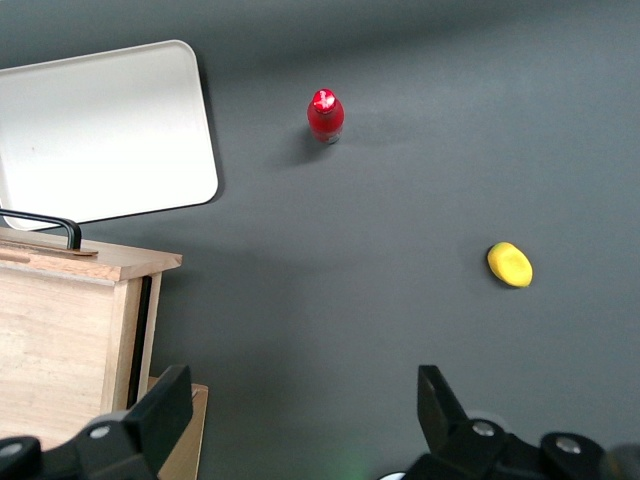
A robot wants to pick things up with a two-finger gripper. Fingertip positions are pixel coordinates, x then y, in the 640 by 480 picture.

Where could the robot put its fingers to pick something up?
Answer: [[490, 284], [522, 245]]

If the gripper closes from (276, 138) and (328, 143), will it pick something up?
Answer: No

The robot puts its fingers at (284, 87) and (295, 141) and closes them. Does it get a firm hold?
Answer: No

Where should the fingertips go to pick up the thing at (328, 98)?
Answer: [[299, 103], [347, 112]]

